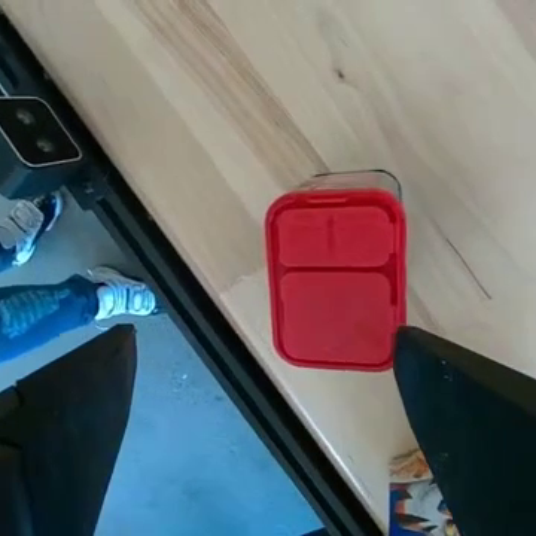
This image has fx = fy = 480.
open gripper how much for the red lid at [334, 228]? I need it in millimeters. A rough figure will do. 46 mm
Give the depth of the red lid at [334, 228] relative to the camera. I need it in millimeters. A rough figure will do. 163 mm
